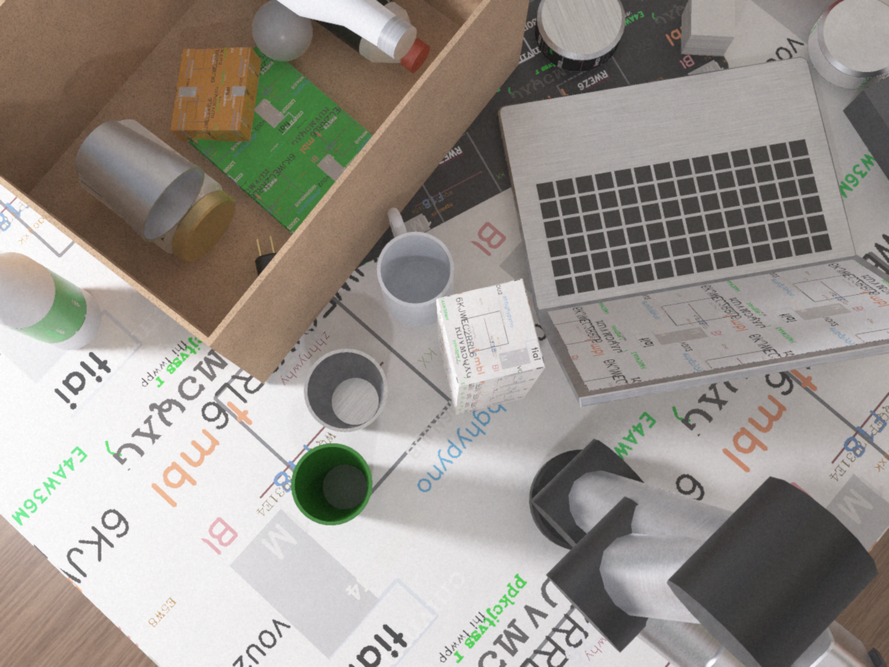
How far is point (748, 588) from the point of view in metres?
0.469

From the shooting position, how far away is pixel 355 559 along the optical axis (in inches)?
36.12

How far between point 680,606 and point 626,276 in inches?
17.80

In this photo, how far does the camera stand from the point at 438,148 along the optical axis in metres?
0.935

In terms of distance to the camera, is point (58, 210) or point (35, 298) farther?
point (58, 210)

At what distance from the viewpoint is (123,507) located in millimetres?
926

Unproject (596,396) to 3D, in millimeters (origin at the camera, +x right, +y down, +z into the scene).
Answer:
(115, 48, 768)

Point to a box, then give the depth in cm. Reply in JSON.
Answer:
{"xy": [488, 345], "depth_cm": 73.3}

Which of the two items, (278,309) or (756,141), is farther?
(756,141)

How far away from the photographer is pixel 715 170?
3.163ft

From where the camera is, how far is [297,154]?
96.3 cm

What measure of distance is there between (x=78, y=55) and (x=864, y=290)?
721 millimetres

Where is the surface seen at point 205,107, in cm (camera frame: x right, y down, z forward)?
(-22.5, -21.3, 94.8)

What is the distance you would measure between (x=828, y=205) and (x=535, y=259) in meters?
0.285

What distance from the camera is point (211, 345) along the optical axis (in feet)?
2.391

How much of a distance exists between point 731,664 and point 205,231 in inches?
22.49

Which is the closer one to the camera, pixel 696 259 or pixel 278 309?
pixel 278 309

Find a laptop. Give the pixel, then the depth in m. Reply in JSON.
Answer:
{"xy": [689, 232], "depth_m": 0.954}

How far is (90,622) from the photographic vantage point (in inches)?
61.19
